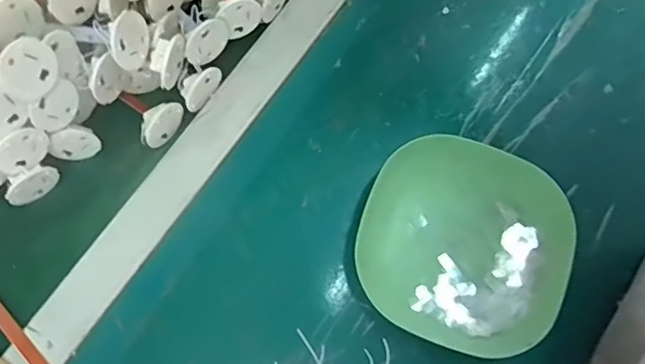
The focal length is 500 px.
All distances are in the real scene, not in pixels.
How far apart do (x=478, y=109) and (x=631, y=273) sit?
16.4 centimetres

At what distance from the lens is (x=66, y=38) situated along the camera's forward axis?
0.345 m

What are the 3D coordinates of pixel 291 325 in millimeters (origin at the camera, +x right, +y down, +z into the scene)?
(-22, 103, 358)

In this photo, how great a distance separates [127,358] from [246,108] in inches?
8.12

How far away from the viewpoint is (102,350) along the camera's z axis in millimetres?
342

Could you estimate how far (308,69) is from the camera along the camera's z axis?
0.416m

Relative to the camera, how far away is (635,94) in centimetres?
43.5

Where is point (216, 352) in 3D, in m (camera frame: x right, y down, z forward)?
(-0.075, 0.121, 0.350)

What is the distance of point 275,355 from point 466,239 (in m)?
0.164

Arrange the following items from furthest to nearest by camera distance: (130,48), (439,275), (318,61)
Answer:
(318,61) → (439,275) → (130,48)

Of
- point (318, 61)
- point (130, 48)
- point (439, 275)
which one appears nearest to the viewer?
point (130, 48)

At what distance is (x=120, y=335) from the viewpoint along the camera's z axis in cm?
34.7

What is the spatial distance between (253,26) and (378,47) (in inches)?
4.03

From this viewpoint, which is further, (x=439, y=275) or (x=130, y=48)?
(x=439, y=275)

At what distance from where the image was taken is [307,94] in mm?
410

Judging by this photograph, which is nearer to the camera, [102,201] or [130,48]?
[130,48]

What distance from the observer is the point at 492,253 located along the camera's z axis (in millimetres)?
382

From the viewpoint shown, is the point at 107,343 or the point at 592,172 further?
the point at 592,172

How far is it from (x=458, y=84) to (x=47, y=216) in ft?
1.128

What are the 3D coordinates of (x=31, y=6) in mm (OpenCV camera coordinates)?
(-201, -121, 338)

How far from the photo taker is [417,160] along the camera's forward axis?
1.236 feet

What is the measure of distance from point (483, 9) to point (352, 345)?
0.970ft

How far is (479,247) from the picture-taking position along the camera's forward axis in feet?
1.255
